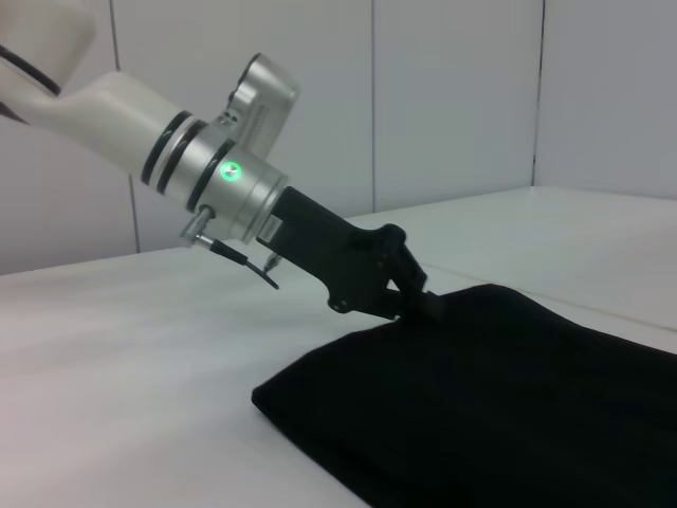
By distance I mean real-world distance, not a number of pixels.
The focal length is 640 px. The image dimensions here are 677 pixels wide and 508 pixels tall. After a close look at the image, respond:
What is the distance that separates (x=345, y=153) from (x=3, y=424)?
2.371ft

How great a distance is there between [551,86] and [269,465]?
42.26 inches

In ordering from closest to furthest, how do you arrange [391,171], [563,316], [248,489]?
[248,489] < [563,316] < [391,171]

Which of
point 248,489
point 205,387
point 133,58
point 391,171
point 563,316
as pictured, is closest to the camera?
point 248,489

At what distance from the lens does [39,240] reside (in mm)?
800

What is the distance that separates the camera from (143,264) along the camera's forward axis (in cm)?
75.7

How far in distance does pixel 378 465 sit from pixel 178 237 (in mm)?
631

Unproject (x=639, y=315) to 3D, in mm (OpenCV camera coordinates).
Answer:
(249, 52, 548)

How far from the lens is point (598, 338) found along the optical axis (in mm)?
485

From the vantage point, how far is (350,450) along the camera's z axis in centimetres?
34.9

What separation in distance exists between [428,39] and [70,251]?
656mm

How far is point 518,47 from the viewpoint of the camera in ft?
3.915

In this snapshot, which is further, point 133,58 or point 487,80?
point 487,80

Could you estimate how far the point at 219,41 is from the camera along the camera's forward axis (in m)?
0.880

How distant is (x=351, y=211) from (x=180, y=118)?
2.122ft

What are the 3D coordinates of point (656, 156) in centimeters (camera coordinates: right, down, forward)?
(53.0, -16.8, 110.2)

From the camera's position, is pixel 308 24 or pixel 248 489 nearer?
pixel 248 489

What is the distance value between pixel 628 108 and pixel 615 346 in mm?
784

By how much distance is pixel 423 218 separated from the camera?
3.260 ft

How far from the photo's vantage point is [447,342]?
19.06 inches

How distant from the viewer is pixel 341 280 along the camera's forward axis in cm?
43.6

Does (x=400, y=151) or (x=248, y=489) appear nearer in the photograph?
(x=248, y=489)

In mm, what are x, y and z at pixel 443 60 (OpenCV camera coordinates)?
(169, -332, 1102)
